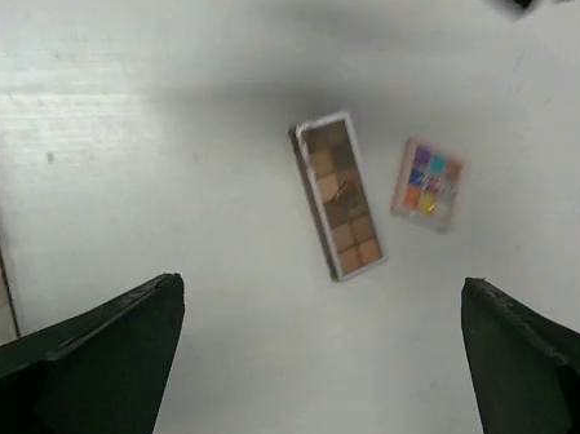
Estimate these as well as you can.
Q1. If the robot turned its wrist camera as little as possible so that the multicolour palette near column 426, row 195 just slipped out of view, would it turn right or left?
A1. Left

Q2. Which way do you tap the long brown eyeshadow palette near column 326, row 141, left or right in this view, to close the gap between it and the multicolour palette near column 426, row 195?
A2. Right

